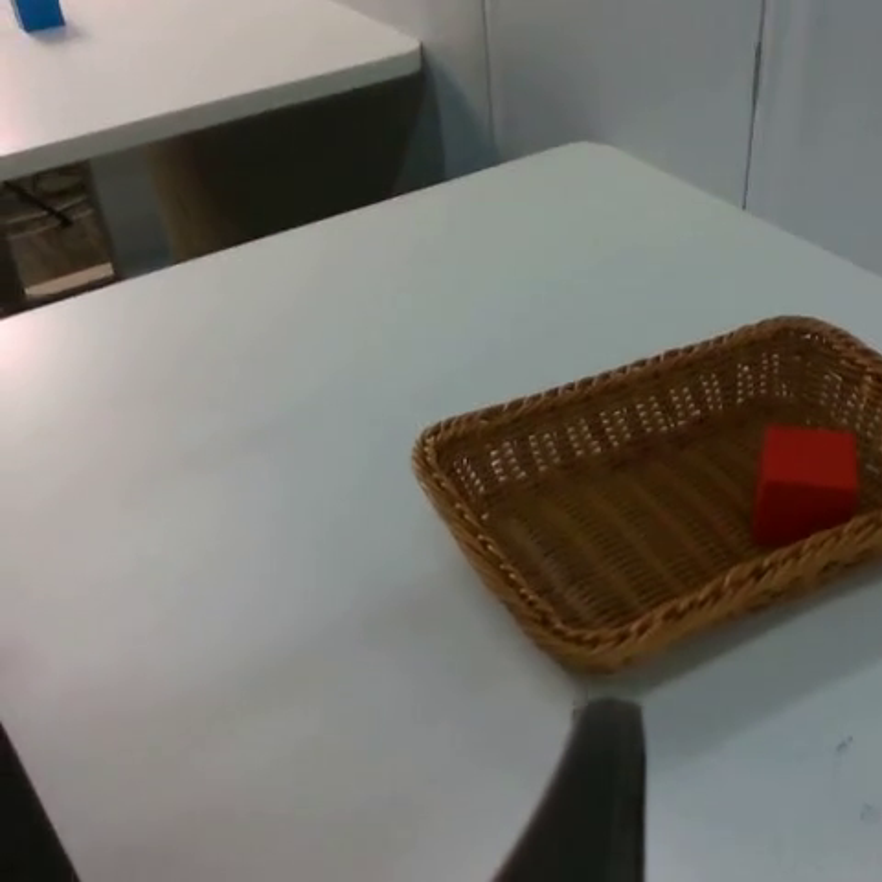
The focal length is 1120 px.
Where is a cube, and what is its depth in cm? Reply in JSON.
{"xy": [805, 491], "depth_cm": 59.0}
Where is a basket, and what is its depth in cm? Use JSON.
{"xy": [594, 497], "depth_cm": 65.8}
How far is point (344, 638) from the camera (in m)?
0.585
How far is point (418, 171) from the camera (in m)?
1.401
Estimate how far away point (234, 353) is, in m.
0.793
